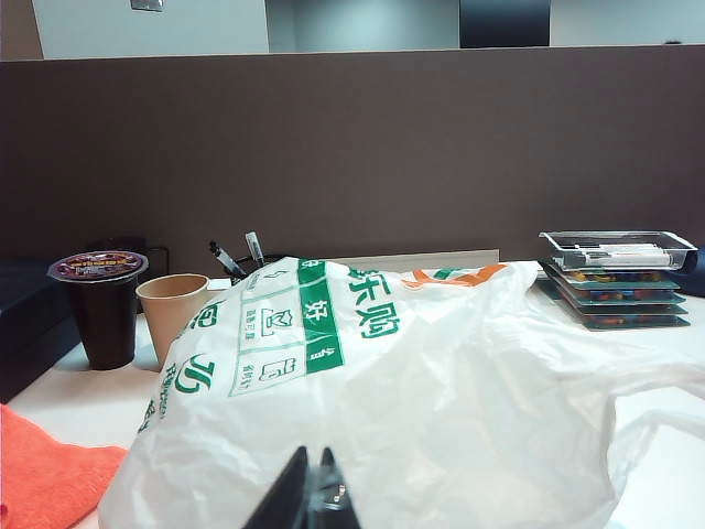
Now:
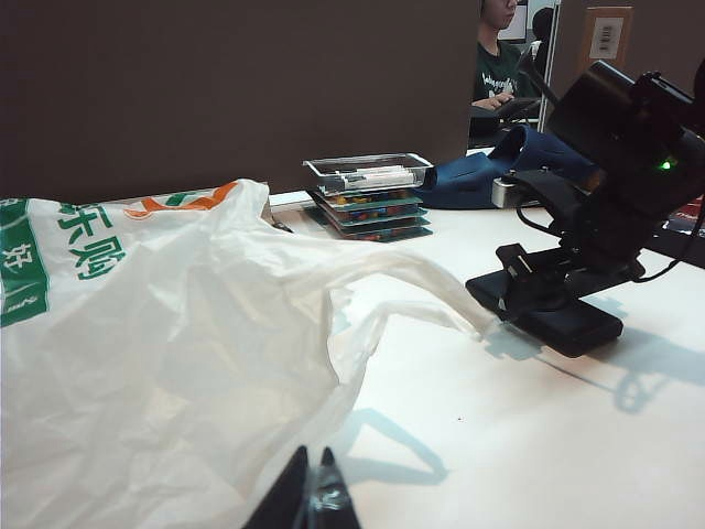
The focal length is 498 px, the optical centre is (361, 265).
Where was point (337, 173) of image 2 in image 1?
[577, 248]
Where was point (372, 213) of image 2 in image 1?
[616, 294]
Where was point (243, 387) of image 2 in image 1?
[502, 473]
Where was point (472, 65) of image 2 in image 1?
out of view
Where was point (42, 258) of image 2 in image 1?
[334, 314]
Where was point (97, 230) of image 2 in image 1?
[378, 296]
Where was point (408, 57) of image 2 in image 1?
[670, 129]
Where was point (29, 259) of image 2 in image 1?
[324, 314]
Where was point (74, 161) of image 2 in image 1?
[336, 220]
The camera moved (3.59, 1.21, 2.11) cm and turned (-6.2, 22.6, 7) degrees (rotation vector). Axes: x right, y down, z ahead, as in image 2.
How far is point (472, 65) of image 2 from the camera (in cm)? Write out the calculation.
Same point in image 1: out of view, so can't triangulate
Depth ≈ 89.9 cm
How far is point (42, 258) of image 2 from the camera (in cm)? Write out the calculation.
Same point in image 1: (334, 314)
Lens distortion: small
With the camera's turn undone = (334, 314) rotated by (6.2, -22.6, -7) degrees = (126, 278)
Shift in x = 126 - 42 = 84 px
Pixels from centre = 126 - 361 = -235 px
Depth = (focal length * move right - pixels from centre * move ahead) / shift = (498 * 3.59 - (-235) * 2.11) / 84 = (1787.82 - (-495.85)) / 84 = 2283.67 / 84 = 27.2 cm
